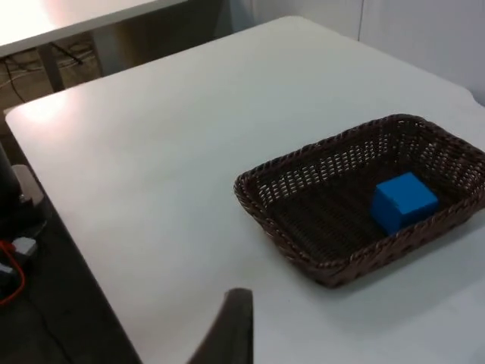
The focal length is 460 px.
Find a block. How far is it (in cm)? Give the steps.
Position in the image: (403, 200)
Edge pixels: (372, 215), (428, 188)
Apparent size = sqrt((428 - 372)^2 + (215 - 188)^2) = 62 px
Real size ≈ 7.2 cm
Depth = focal length * real size / apparent size = 460 * 7.2 / 62 = 53.4 cm
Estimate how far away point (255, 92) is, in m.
0.850
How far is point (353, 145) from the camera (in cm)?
62.9
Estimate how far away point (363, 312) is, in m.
0.491
